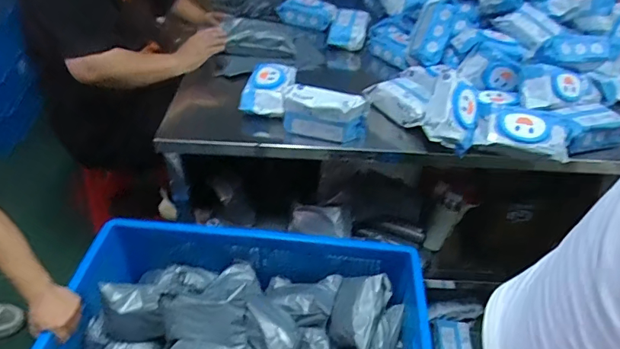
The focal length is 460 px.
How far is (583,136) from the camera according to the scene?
100.9 centimetres

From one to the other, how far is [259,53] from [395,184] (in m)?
0.550

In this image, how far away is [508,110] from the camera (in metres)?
1.012

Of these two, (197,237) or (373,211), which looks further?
(373,211)

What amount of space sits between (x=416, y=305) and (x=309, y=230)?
1.136 feet

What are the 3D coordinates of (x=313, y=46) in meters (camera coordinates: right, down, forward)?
(0.011, -0.395, 1.416)

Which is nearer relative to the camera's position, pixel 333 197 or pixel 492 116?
pixel 492 116

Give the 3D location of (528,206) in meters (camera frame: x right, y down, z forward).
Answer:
(0.693, 0.100, 1.445)

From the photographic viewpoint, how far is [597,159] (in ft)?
3.388

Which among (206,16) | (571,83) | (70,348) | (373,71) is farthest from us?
(373,71)

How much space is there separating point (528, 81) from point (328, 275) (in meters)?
0.656

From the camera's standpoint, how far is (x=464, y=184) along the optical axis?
1340 mm

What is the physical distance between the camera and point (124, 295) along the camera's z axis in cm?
97.4

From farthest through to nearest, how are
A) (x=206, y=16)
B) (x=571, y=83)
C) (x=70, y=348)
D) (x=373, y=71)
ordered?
(x=373, y=71) > (x=206, y=16) > (x=571, y=83) > (x=70, y=348)

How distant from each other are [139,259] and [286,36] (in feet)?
2.414

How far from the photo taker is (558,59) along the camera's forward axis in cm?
105.7

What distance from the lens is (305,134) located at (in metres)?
1.016

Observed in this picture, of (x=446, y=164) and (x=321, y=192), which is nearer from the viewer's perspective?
(x=446, y=164)

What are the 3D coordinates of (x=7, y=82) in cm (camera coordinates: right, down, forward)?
(-117.2, -35.5, 176.8)

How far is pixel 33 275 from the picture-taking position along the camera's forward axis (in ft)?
2.945

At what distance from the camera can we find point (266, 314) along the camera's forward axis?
3.327 ft

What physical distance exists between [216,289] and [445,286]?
26.49 inches

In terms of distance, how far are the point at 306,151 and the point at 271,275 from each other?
36.5 cm
